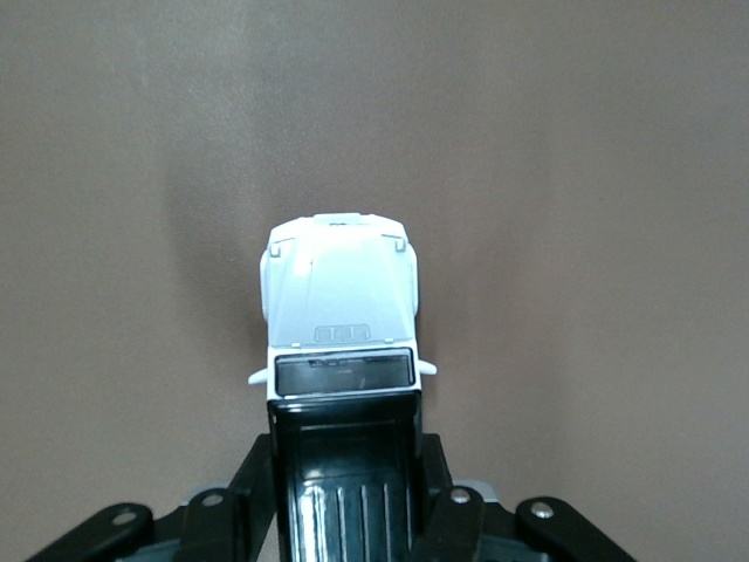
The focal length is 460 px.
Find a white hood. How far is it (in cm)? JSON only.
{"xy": [339, 294], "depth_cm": 14.2}
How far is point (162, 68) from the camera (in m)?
0.163
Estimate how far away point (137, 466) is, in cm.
17.6
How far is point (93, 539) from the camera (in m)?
0.100
